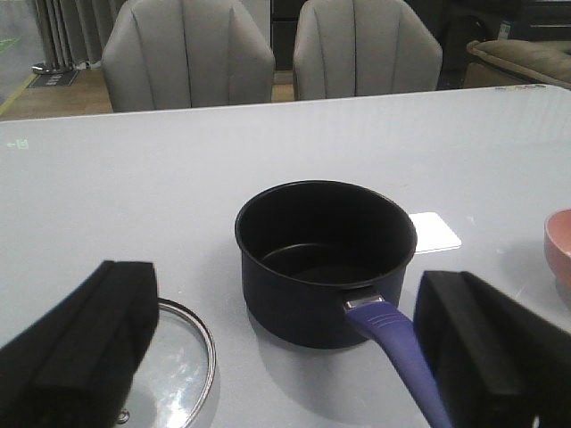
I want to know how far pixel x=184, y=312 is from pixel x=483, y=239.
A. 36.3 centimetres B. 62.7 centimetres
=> A
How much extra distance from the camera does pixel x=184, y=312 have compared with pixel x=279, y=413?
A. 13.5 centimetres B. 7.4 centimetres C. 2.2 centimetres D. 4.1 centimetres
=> B
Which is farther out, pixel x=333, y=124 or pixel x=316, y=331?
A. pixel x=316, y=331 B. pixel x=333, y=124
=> B
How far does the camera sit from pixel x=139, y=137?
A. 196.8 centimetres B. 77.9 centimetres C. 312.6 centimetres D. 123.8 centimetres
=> B
